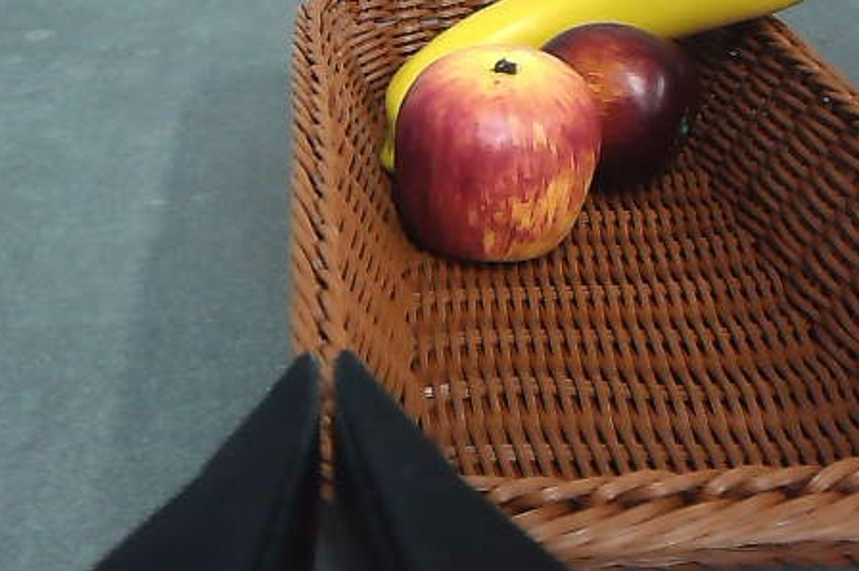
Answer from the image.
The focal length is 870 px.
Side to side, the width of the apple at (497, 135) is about 67 mm.
